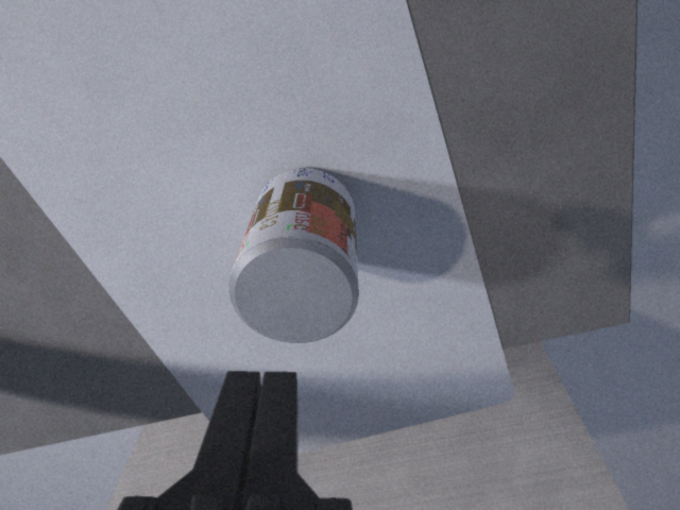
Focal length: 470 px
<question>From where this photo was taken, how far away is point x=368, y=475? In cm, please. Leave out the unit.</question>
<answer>72.9</answer>
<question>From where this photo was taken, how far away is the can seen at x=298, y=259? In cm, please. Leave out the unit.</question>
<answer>25.1</answer>
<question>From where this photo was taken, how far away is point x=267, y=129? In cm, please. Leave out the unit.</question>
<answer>32.6</answer>
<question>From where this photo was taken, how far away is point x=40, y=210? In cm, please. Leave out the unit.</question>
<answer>36.1</answer>
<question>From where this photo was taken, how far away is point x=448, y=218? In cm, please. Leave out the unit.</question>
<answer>36.1</answer>
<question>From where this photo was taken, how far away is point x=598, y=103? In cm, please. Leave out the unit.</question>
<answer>31.7</answer>
